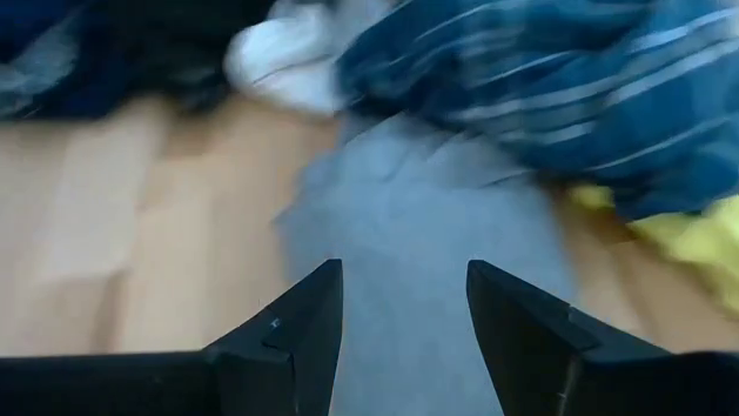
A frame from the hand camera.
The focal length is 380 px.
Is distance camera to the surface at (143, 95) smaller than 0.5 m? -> yes
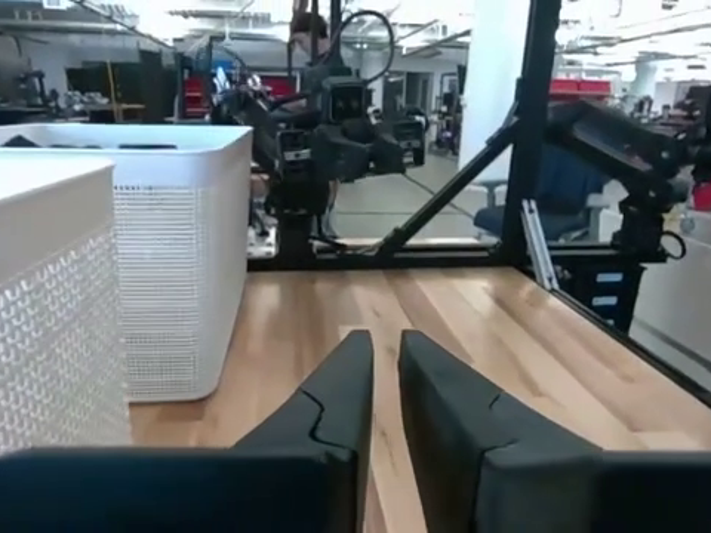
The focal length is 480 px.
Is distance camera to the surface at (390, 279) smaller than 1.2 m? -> yes
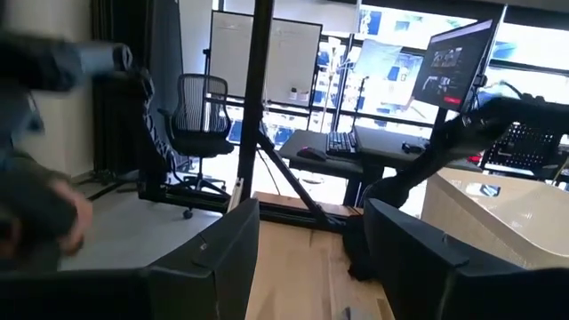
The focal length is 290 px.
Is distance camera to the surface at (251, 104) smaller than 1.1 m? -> yes
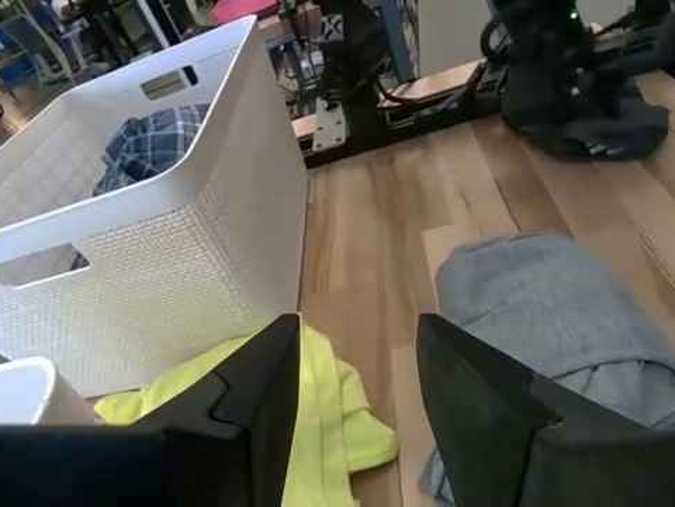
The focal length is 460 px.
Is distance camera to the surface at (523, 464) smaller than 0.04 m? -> no
